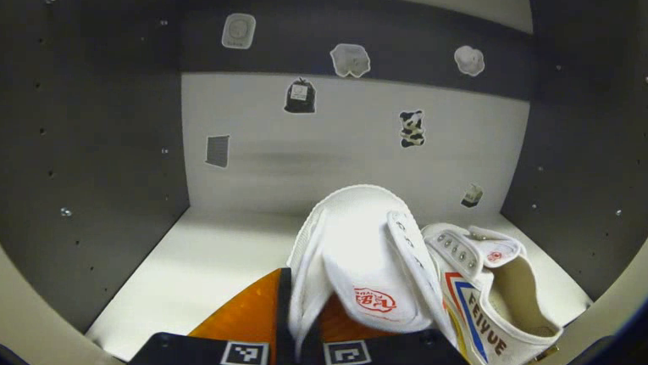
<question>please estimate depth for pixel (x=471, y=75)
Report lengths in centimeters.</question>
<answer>It's about 28.9 centimeters away.</answer>
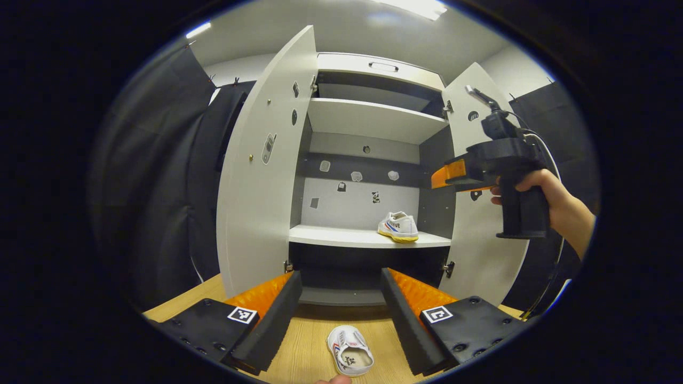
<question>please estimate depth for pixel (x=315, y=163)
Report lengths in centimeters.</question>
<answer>It's about 69.1 centimeters away.</answer>
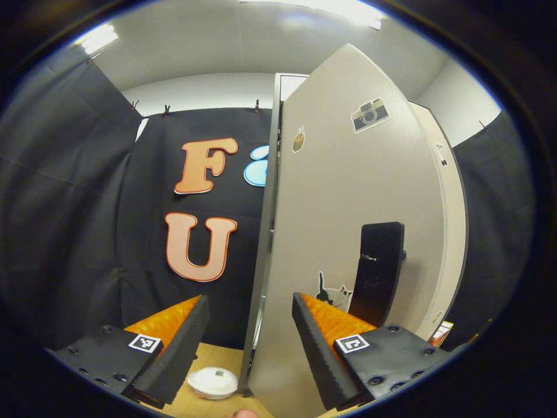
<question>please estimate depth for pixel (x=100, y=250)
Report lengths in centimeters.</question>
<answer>It's about 47.7 centimeters away.</answer>
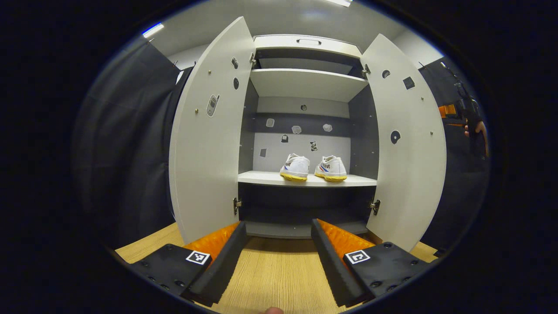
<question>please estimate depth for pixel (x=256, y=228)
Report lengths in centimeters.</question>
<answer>It's about 43.3 centimeters away.</answer>
